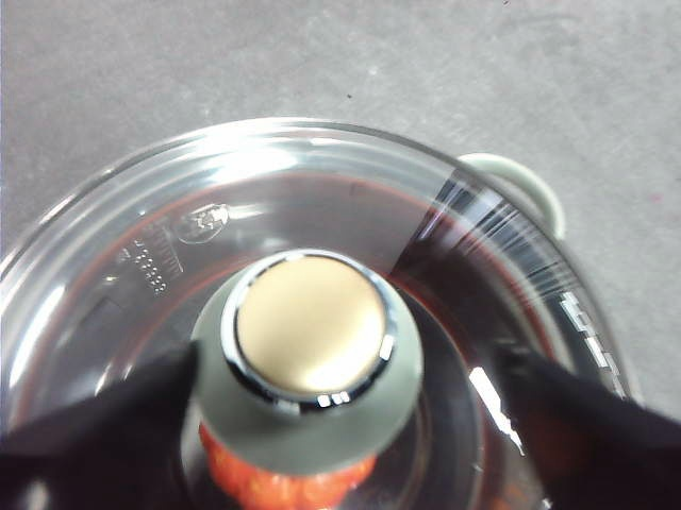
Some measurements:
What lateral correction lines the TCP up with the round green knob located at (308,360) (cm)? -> left 1.1 centimeters
